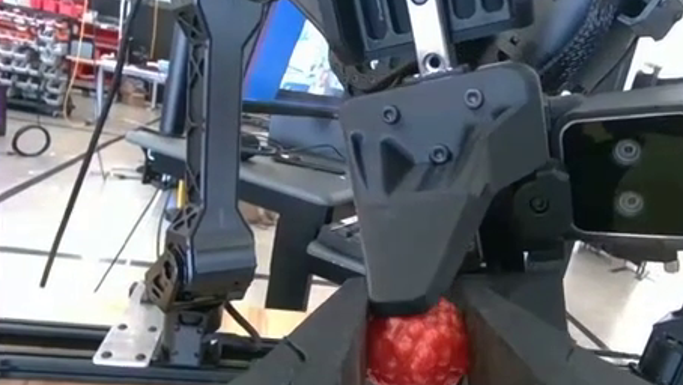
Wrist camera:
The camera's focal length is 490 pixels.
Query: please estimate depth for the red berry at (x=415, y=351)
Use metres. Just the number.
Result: 0.091
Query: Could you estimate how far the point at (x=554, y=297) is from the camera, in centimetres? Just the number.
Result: 15.0
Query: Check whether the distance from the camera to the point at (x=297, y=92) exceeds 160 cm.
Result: No.
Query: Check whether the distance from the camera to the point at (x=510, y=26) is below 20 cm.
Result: Yes.
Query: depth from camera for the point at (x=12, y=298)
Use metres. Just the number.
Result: 0.567
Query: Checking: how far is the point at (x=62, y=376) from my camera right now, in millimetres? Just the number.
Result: 458
